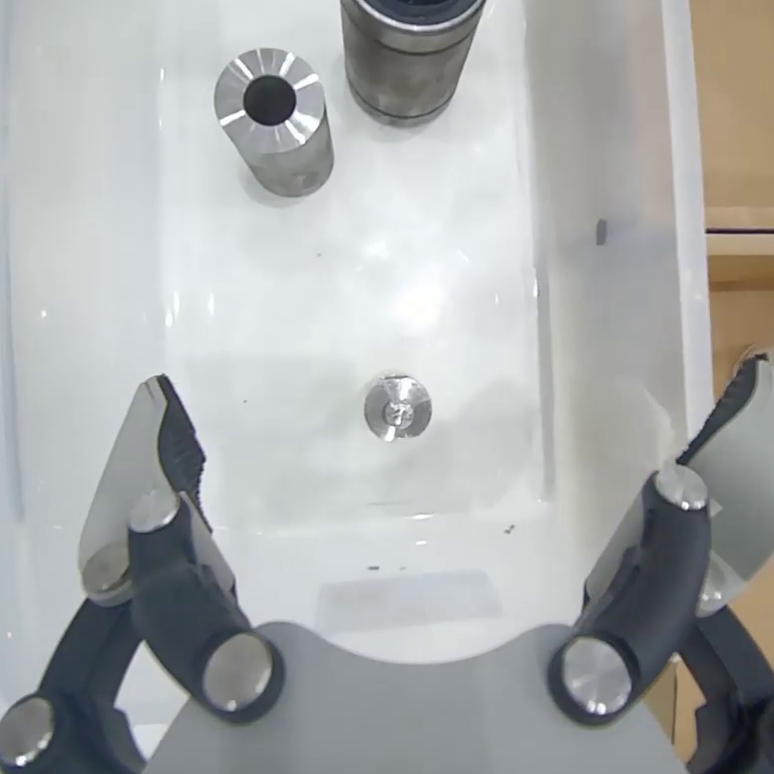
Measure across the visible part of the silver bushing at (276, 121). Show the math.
Actual span ≈ 3.6 cm
Opposite edges: (224, 130), (327, 114)
Span in the image = sqrt((327 - 224)^2 + (130 - 114)^2) = 104 px
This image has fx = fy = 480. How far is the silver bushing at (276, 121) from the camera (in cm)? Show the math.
Distance from the camera = focal length * actual span / span in the image = 480 * 3.6 / 104 = 16.6 cm
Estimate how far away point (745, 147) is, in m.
0.237
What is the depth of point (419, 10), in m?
0.150
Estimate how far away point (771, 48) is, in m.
0.239
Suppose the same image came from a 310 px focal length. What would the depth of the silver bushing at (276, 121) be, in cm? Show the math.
Distance from the camera = focal length * actual span / span in the image = 310 * 3.6 / 104 = 10.7 cm
